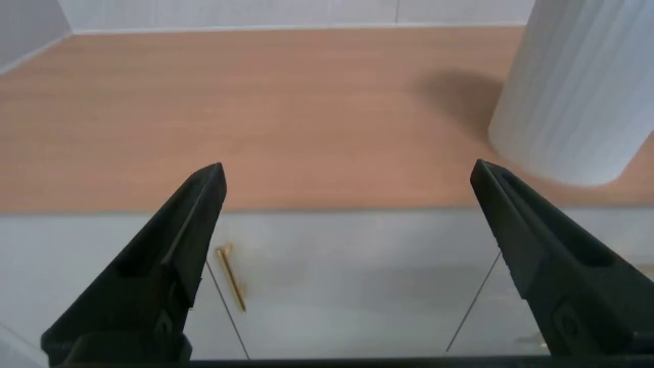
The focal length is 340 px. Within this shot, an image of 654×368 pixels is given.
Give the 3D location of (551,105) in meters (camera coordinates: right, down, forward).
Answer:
(0.234, -0.085, 0.339)

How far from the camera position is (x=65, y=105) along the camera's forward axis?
52.2cm

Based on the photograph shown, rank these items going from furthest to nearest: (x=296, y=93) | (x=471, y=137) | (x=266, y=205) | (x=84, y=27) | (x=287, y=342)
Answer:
(x=84, y=27) > (x=287, y=342) > (x=296, y=93) > (x=471, y=137) > (x=266, y=205)

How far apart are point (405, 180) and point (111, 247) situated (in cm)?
36.2

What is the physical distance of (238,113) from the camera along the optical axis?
0.489 meters

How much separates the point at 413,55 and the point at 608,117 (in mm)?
416

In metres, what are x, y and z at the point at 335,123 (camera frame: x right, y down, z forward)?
(0.017, -0.091, 0.469)

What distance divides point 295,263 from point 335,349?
0.345 metres

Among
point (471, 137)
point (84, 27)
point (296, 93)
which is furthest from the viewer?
point (84, 27)

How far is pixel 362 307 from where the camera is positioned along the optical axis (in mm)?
557

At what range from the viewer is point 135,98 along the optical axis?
536mm

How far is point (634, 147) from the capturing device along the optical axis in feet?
1.120

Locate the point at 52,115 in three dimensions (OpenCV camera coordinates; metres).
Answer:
(-0.405, -0.110, 0.500)

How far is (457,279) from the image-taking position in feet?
1.645

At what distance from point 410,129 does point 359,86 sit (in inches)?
5.87

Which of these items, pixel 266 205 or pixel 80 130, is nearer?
pixel 266 205

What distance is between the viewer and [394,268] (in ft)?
1.550

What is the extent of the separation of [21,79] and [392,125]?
0.662 m

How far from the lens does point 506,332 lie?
667 millimetres

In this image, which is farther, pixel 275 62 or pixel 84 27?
pixel 84 27

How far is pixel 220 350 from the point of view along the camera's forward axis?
26.51 inches

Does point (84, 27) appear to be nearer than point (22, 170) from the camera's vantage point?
No

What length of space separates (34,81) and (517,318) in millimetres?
983
